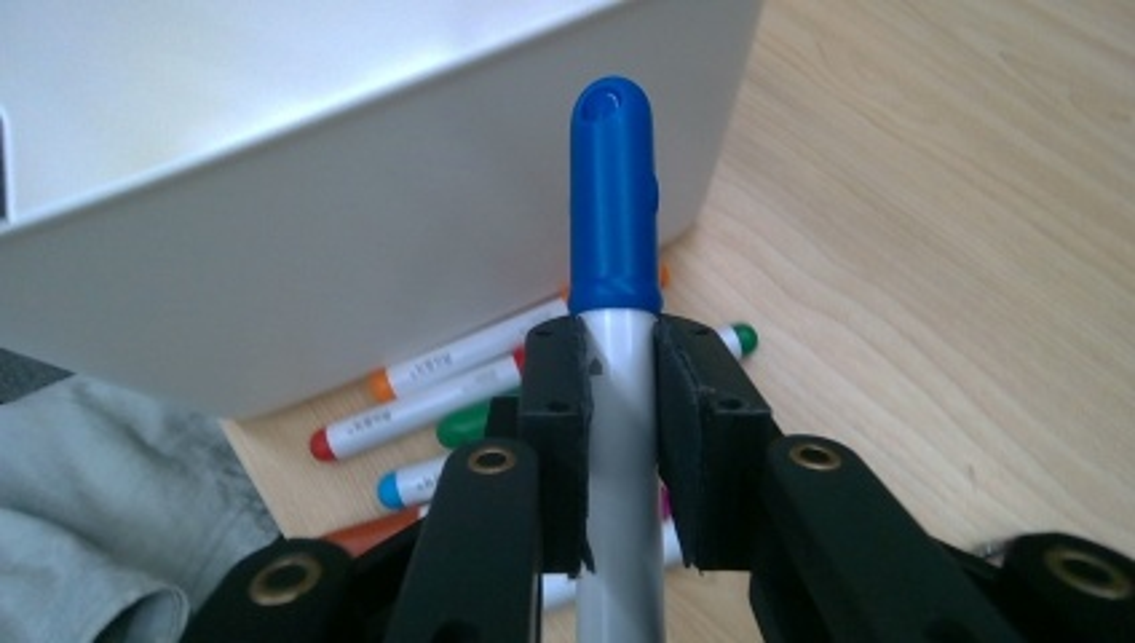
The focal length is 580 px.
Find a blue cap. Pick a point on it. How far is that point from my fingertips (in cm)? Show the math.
Where the fingertips would meet: at (612, 355), depth: about 11.2 cm
Blue cap: at (611, 188), depth: about 9.7 cm
Ahead = object depth - fingertip depth = 9.7 - 11.2 = -1.5 cm
Right of the fingertips: about -0.1 cm
Down from the fingertips: about -2.8 cm
Total distance = sqrt(ahead^2 + right^2 + down^2) = sqrt((-1.5)^2 + (-0.1)^2 + (-2.8)^2) = 3.2 cm
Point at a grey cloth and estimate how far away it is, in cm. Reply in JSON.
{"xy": [92, 510], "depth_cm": 27.0}
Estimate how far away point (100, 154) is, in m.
0.25
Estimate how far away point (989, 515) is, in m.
0.22
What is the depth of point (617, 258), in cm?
9.5
